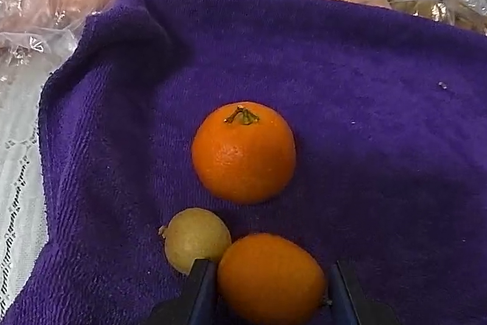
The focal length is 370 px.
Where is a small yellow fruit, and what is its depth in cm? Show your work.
Pixel: (196, 240)
Edges: (164, 249), (226, 226)
Span in the image = sqrt((226 - 164)**2 + (249 - 226)**2) = 66 px
Real span ~ 2.4 cm
Distance from the camera = focal length * real span / span in the image = 370 * 2.4 / 66 = 13.5 cm
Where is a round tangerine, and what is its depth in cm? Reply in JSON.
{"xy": [243, 152], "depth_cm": 13.8}
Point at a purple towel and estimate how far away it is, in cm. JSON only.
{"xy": [400, 118], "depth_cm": 21.4}
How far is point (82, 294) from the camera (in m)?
0.096
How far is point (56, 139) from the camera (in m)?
0.140
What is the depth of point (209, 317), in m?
0.098
